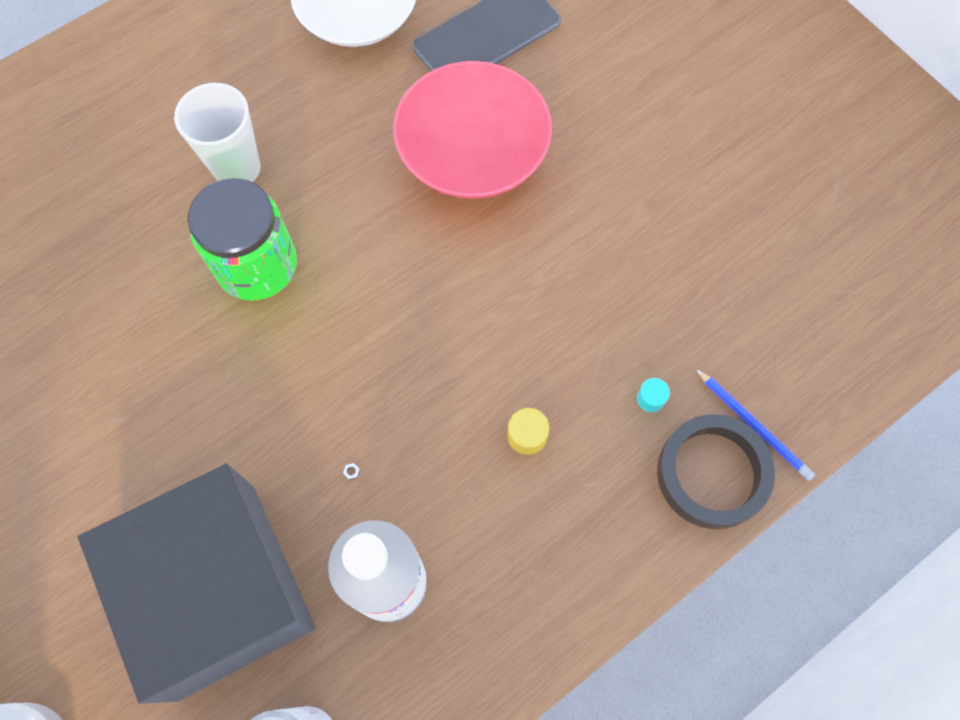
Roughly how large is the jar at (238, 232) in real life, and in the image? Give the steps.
True size: about 11.8 cm
Edge pixels: (214, 183), (270, 295)
Size in pixels = sqrt((270 - 214)^2 + (295 - 183)^2) = 125 px
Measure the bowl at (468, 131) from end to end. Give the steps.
True size: about 15.2 cm
Edge pixels: (420, 180), (523, 77)
Size in pixels = sqrt((523 - 420)^2 + (180 - 77)^2) = 146 px
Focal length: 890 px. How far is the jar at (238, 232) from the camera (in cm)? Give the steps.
Distance = focal length * true size / size in pixels = 890 * 11.8 / 125 = 84.0 cm
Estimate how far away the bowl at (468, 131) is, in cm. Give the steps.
Distance = focal length * true size / size in pixels = 890 * 15.2 / 146 = 92.7 cm
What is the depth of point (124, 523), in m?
0.710
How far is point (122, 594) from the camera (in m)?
0.691
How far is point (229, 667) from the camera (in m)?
0.725
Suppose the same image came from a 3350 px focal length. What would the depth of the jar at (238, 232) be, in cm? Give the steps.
Distance = focal length * true size / size in pixels = 3350 * 11.8 / 125 = 316.2 cm
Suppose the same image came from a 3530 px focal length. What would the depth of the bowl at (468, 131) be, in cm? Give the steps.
Distance = focal length * true size / size in pixels = 3530 * 15.2 / 146 = 367.5 cm
